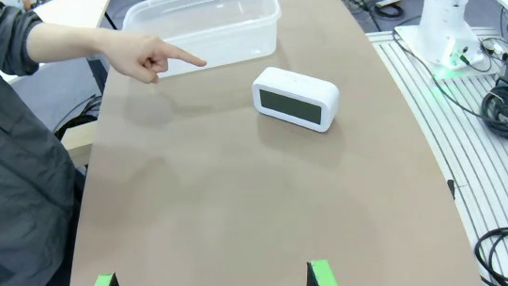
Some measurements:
Operator: What is the longest measurement of the clock?
Robot: 14.0 centimeters
Operator: At what distance from the camera does the clock appear?
Robot: 50.3 centimeters
